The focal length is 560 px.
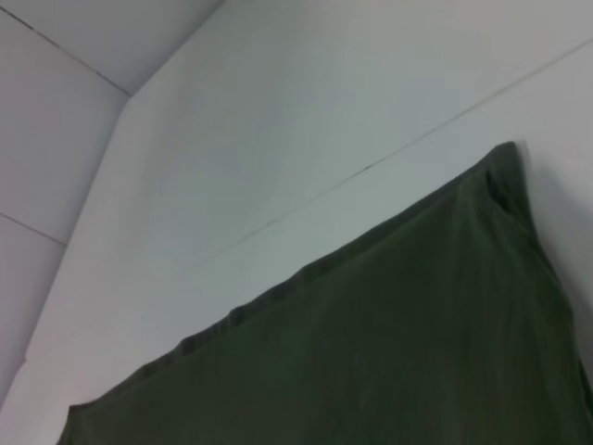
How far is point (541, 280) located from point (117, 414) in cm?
42.6

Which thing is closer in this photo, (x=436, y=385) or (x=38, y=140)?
(x=436, y=385)

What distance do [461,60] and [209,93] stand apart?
0.490m

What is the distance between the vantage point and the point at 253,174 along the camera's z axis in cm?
57.3

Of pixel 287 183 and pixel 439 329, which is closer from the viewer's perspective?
pixel 439 329

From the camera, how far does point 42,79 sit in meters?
1.098

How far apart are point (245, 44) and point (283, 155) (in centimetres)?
32.9

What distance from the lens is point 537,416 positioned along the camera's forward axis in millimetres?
239

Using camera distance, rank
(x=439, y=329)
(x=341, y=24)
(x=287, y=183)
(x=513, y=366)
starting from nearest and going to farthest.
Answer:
(x=513, y=366), (x=439, y=329), (x=287, y=183), (x=341, y=24)

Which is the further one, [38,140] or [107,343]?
[38,140]

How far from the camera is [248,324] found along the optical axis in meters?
0.444

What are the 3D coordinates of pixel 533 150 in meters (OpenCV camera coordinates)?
(0.129, -0.041, 0.315)

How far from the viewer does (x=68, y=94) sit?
3.701ft

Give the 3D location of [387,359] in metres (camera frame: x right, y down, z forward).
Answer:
(0.047, 0.074, 0.309)

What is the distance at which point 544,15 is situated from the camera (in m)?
0.364

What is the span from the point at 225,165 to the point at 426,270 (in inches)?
14.64

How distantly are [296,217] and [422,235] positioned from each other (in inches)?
5.84

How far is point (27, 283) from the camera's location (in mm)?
963

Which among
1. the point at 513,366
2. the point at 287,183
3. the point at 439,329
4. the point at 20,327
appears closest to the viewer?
the point at 513,366

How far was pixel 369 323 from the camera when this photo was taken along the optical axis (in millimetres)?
336

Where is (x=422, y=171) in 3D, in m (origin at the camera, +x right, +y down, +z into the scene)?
(0.080, -0.035, 0.377)

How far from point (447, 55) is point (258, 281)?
23.0cm

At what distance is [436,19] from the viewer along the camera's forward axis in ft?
1.499
